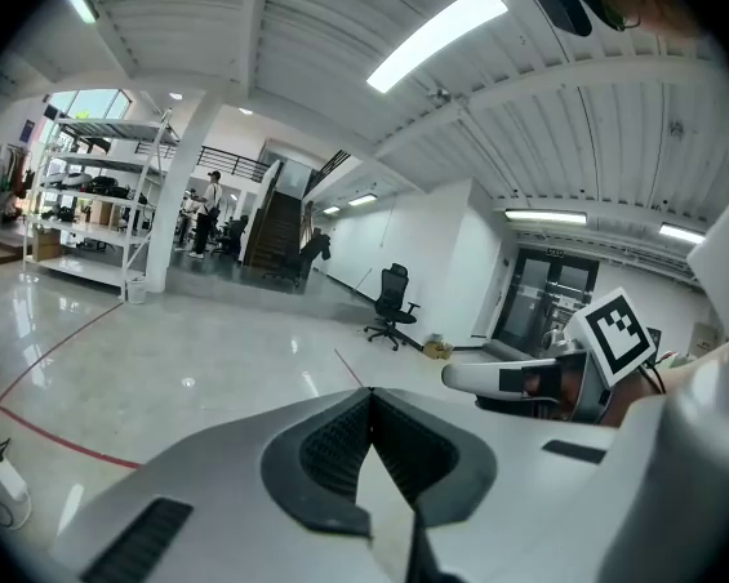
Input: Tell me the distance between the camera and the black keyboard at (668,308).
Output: Not found.
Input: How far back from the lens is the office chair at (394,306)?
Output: 2.97 m.
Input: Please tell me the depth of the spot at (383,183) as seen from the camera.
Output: 3.87 m.
